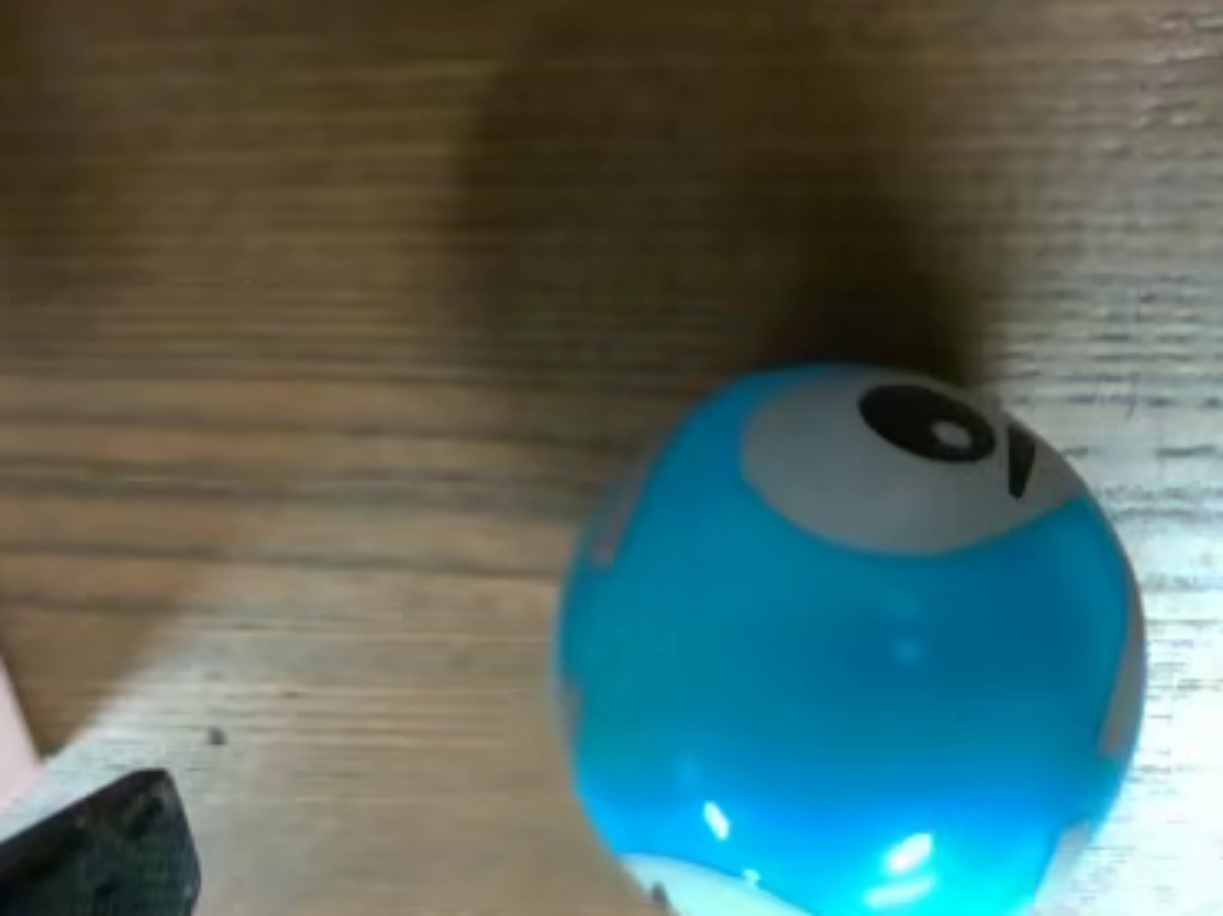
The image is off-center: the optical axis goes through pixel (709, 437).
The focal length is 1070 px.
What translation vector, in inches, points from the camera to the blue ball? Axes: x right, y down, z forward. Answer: (0.5, 0.6, 3.5)
